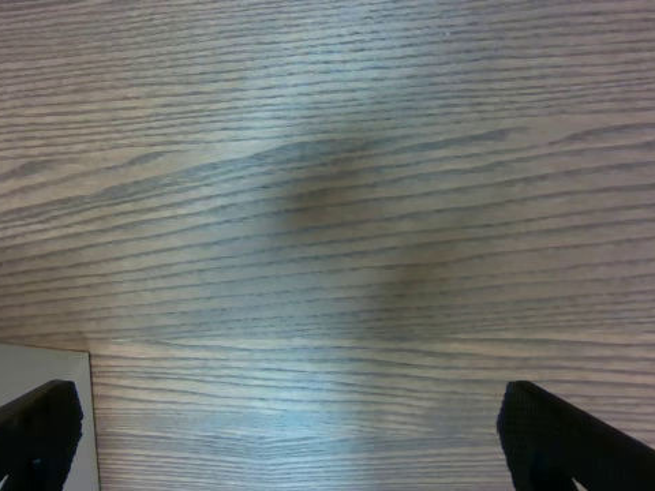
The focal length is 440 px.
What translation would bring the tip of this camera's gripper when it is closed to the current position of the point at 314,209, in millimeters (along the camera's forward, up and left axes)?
(159, 55, -2)

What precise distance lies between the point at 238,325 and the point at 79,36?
0.19m

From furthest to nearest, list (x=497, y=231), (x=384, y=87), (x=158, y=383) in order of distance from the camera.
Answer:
1. (x=158, y=383)
2. (x=497, y=231)
3. (x=384, y=87)

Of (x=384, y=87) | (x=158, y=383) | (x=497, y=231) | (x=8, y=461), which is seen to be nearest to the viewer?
(x=8, y=461)

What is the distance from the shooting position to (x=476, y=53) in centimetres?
23.2

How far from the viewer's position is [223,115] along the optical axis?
0.24m

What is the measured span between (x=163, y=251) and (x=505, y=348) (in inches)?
8.42

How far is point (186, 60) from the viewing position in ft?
0.76

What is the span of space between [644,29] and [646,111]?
3.9 cm

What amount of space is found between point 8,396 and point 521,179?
1.013ft

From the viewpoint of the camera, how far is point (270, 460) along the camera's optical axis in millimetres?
301

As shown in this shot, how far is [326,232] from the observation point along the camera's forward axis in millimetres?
257

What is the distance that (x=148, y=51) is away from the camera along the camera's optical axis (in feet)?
0.76

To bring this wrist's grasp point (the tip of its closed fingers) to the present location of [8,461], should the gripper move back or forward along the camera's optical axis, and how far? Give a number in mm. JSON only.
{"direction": "back", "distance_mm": 27}

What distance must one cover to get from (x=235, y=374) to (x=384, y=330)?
0.10 meters

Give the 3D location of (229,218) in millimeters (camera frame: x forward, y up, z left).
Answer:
(255, 16, 58)

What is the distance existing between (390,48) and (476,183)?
8.5 centimetres

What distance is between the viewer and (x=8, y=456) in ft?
0.22

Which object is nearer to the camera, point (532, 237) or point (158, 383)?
point (532, 237)

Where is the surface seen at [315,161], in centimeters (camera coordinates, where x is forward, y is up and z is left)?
(24.6, 4.7, 0.7)

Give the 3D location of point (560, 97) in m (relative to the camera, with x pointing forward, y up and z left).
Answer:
(0.237, 0.076, -0.118)

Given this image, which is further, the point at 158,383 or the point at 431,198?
the point at 158,383

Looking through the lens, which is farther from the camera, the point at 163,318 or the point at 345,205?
the point at 163,318

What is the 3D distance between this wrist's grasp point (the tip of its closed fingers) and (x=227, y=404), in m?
0.21

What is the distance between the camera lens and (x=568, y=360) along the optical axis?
27.7 cm

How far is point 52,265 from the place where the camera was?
0.866ft

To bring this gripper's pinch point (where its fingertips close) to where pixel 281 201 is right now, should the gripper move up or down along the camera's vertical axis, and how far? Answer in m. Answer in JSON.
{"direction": "up", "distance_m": 0.060}
